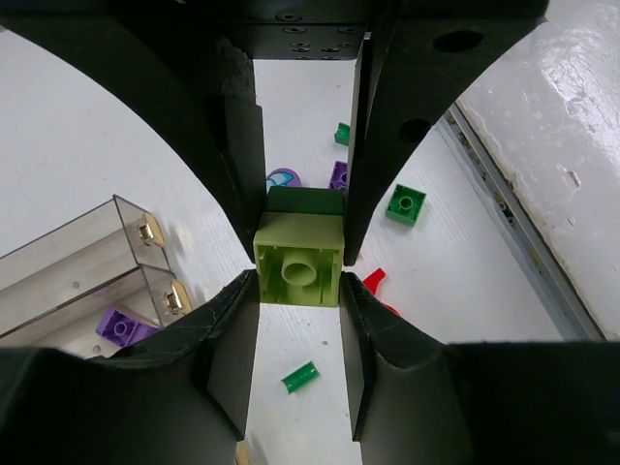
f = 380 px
Would sliding the green brick at (408, 201) rightward in the image start closing the horizontal gap to the purple brick at (119, 328)?
A: no B: yes
A
If the image were flipped so that up becomes down, which side of the green brick at (408, 201) would the purple brick at (119, 328) be on, right or left?
A: left B: right
A
